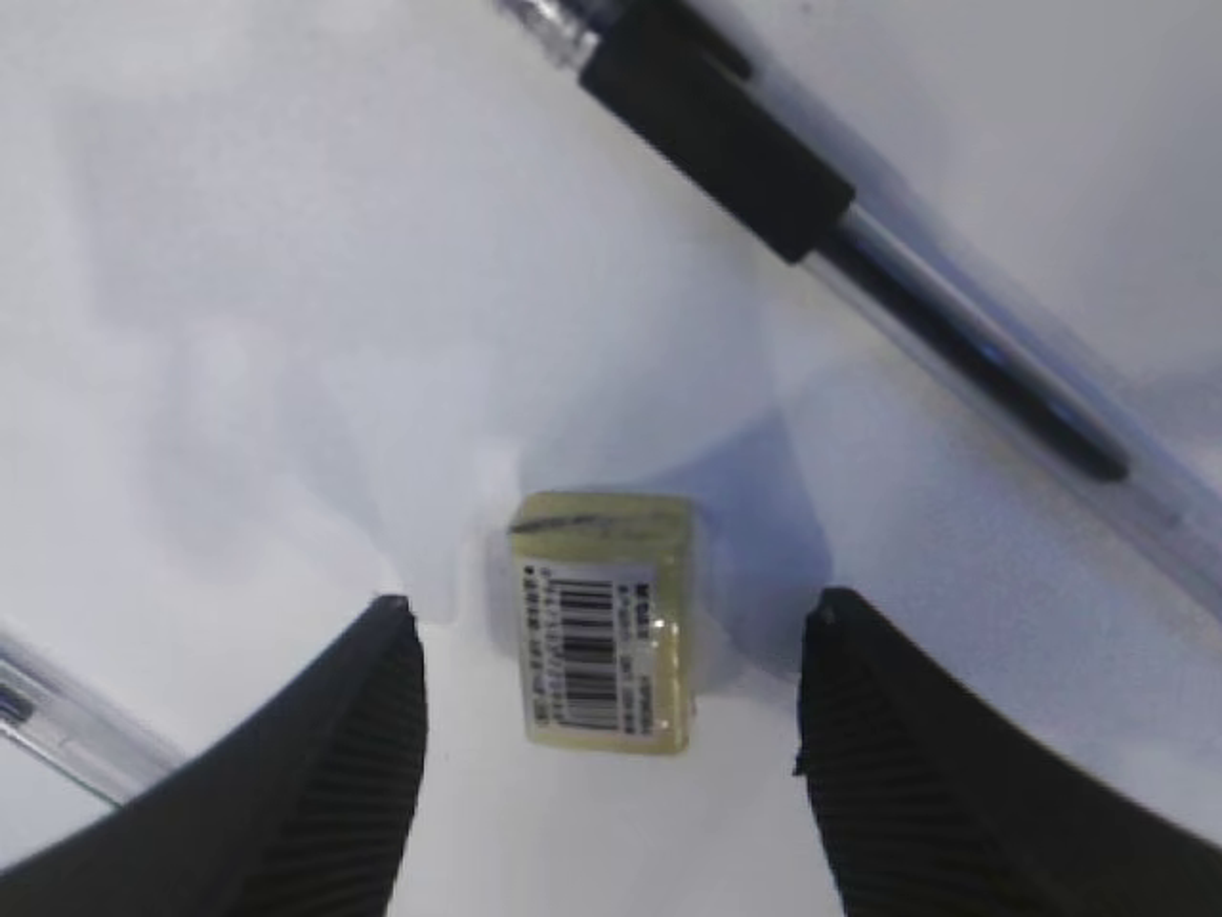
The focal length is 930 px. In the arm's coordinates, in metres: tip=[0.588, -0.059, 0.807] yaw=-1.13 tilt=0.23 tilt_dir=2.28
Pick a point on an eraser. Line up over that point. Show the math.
Eraser: at (598, 619)
Where the gripper would land: (606, 619)
Gap right in the picture ≈ 0.000 m
Gap up in the picture ≈ 0.001 m
Picture right, in the arm's axes = (cos(yaw), sin(yaw)) = (cos(-1.13), sin(-1.13)) = (0.427, -0.904)
Picture up, in the arm's axes = (-sin(yaw), cos(yaw)) = (0.904, 0.427)
Move = gap right * picture right + gap up * picture up = 0.000 * (0.427, -0.904) + 0.001 * (0.904, 0.427) = (0.001, 0.000) m
New position = tip + move = (0.588, -0.059) + (0.001, 0.000) = (0.589, -0.059) m
Distance to move = sqrt(0.001^2 + 0.000^2) = 0.001 m
Lined up already (within 0.02 m)? 0.001 < 0.02, so yes
